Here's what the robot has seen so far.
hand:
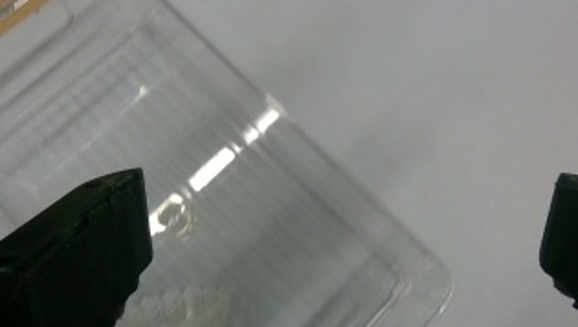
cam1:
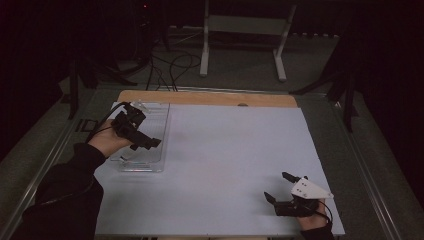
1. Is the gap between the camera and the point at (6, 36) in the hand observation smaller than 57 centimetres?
Yep.
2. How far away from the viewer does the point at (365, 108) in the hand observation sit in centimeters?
~26.2 centimetres.
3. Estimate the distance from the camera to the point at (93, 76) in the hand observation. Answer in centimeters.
~27.7 centimetres.
